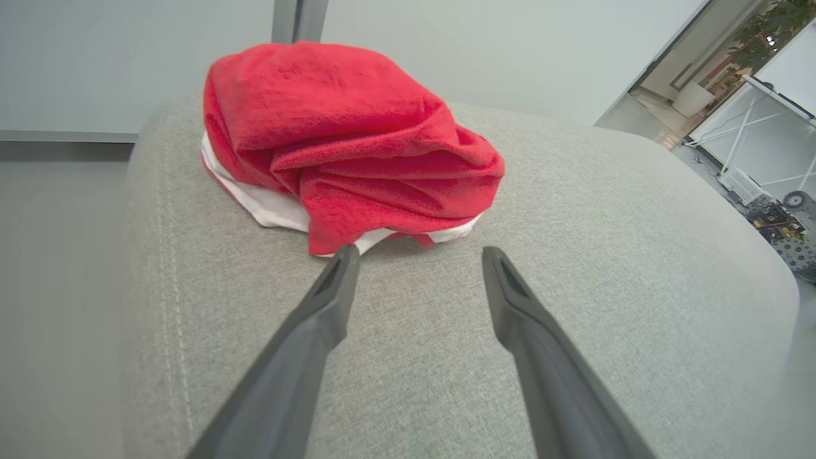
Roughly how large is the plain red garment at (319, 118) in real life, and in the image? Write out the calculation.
True size ≈ 13.8 cm
Edges: (248, 49), (433, 230)
Size in the image = sqrt((433 - 248)^2 + (230 - 49)^2) = 259 px
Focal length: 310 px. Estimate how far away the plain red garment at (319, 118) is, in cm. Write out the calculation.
Distance = focal length * true size / size in the image = 310 * 13.8 / 259 = 16.5 cm
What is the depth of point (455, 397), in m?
0.16
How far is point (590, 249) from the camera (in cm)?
29.3
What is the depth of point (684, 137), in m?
3.14
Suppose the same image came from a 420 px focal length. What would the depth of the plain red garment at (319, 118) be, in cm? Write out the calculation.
Distance = focal length * true size / size in the image = 420 * 13.8 / 259 = 22.4 cm
